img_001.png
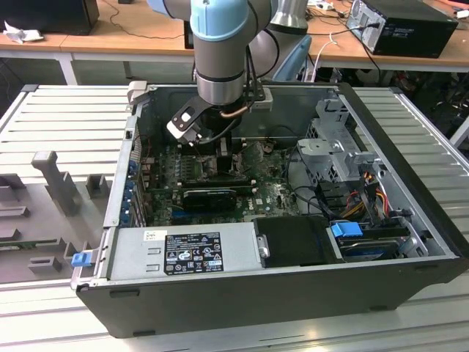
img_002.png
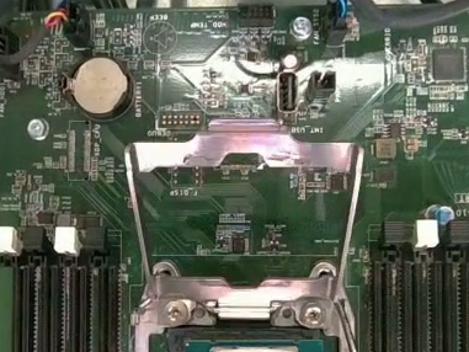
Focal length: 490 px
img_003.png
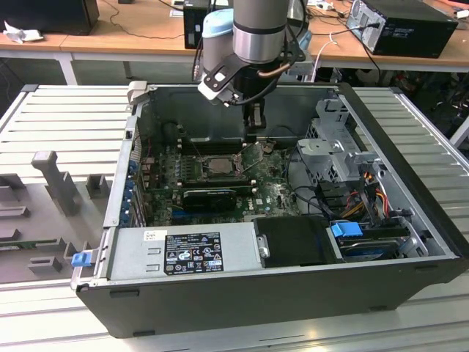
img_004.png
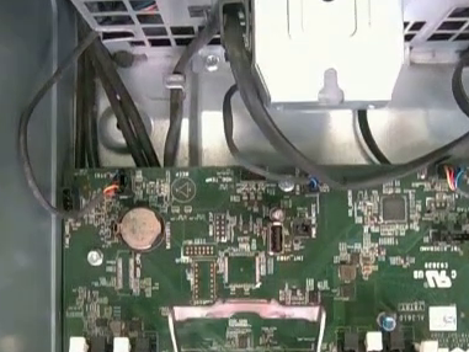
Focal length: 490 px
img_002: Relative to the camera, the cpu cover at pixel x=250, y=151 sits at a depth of 0.170 m.
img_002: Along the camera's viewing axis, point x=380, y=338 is 0.163 m out.
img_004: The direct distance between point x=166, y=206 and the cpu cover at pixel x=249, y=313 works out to 0.066 m.
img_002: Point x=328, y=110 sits 0.175 m from the camera.
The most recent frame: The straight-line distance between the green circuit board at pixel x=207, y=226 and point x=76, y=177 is 0.070 m.
